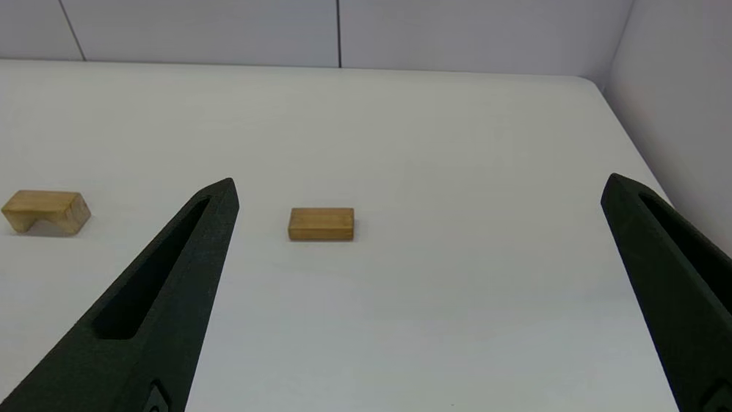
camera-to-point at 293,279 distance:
14 in
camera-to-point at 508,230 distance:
16 in
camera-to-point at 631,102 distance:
23 in
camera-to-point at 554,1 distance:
22 in
